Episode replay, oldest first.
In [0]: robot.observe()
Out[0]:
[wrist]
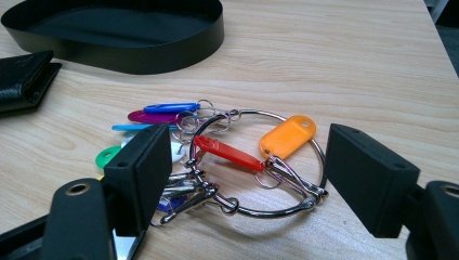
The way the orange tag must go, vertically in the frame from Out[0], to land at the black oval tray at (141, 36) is up.
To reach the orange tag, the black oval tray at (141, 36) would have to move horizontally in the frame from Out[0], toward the right.
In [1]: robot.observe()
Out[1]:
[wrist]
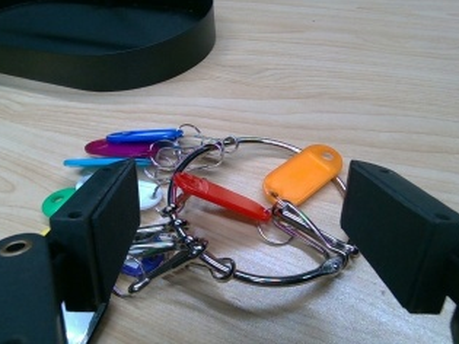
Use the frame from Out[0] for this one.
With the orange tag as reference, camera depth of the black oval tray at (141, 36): farther.
